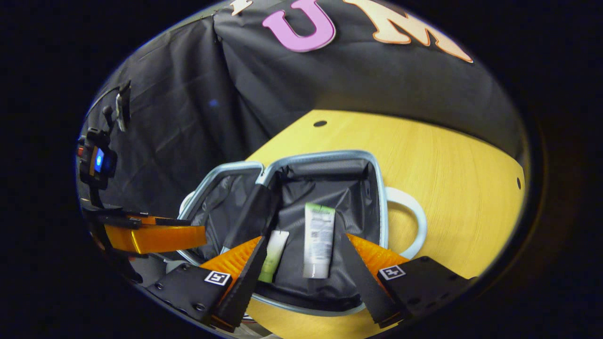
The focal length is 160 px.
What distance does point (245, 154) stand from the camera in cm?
95.3

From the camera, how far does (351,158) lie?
0.28 metres

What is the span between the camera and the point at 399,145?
1.159 feet

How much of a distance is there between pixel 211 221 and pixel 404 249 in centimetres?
42.3

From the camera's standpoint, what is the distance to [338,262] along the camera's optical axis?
0.19m

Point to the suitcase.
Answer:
(377, 188)

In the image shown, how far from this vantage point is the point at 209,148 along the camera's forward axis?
2.564 ft

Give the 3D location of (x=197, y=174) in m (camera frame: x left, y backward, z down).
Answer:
(0.657, -0.794, -0.001)

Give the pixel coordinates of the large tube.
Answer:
(318, 239)

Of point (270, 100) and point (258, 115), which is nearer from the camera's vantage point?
point (270, 100)

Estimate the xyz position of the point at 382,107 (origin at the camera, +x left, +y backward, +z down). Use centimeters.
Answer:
(-29.2, -43.8, -27.5)

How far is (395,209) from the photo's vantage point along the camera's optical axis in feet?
0.79

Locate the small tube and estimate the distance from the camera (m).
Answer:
(274, 255), 0.230 m

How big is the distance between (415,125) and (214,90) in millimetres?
942

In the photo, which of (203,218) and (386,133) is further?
(386,133)

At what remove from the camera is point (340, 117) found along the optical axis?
0.56 metres

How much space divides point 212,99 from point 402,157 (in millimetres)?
897

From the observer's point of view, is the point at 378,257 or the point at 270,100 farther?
the point at 270,100

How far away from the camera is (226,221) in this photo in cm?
30.5

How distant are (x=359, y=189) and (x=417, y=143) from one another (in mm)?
259
